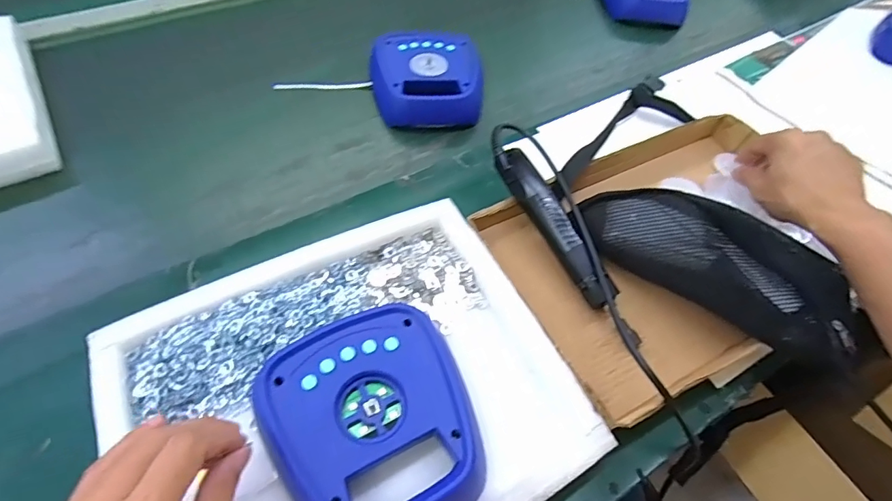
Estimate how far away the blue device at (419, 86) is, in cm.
67.6
